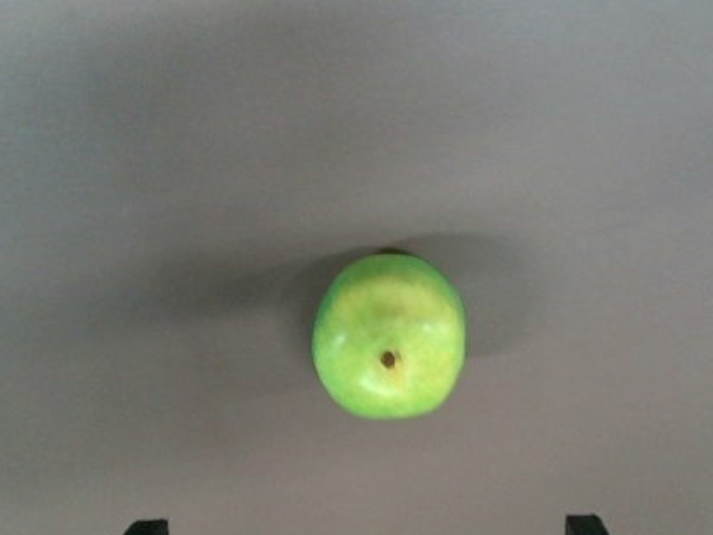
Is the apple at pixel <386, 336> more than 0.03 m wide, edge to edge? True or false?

true

